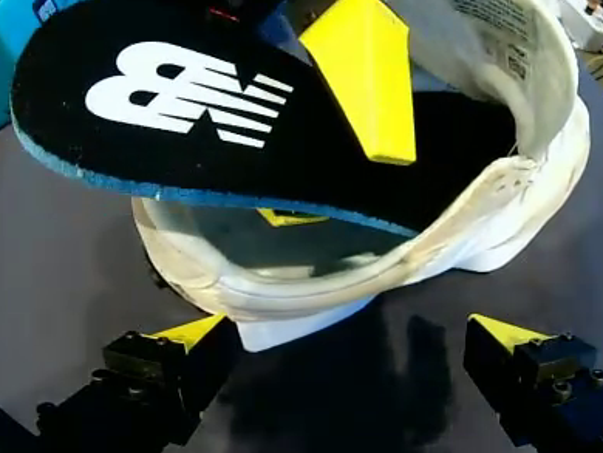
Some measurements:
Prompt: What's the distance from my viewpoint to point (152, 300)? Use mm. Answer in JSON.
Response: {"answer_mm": 195}

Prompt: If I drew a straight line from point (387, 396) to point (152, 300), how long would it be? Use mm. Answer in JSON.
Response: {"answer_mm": 155}

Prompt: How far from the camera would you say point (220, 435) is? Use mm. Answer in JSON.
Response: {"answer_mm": 164}

